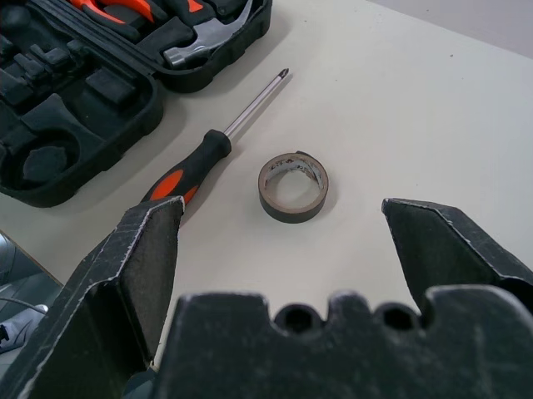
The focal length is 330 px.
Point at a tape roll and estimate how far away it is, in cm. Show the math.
Pixel: (295, 161)
Edge pixels: (288, 153), (299, 222)
Apparent span = √((299 - 288)² + (222 - 153)²) = 70 px
Actual span ≈ 5.1 cm
Depth = focal length × actual span / apparent span = 330 × 5.1 / 70 = 24.0 cm
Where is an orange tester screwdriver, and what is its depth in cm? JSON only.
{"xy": [181, 180], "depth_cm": 22.8}
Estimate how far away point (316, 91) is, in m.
0.28
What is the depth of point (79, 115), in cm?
27.4
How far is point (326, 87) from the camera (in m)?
0.28
